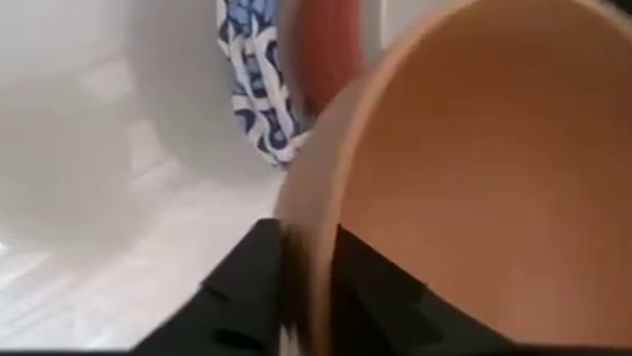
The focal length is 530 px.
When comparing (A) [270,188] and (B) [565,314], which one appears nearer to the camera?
(B) [565,314]

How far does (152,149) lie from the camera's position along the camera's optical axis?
11.25 inches

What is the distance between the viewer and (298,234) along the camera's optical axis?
0.308 ft

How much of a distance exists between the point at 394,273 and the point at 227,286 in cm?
2.5

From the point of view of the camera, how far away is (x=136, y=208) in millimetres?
285

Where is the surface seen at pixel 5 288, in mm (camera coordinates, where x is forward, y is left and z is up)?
(239, 150, -54)

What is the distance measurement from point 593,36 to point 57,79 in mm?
222

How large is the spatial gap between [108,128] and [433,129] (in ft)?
0.60

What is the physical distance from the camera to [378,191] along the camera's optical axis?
148 millimetres

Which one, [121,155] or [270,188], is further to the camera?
[270,188]

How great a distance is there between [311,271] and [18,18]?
216 millimetres

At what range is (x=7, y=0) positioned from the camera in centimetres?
22.1

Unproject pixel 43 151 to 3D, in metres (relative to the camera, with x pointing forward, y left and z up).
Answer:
(0.244, 0.135, 0.013)

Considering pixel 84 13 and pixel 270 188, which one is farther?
pixel 270 188

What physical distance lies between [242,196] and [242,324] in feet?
0.90

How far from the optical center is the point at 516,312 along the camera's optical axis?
164 mm

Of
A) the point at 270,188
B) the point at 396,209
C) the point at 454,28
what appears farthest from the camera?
the point at 270,188

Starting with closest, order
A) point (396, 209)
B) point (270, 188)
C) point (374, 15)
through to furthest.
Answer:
point (396, 209), point (374, 15), point (270, 188)

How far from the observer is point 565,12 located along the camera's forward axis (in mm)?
130

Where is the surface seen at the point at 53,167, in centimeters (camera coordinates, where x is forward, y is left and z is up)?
(24.9, 13.2, 0.5)

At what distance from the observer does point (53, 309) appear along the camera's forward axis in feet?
0.84

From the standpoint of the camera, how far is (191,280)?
0.32 meters
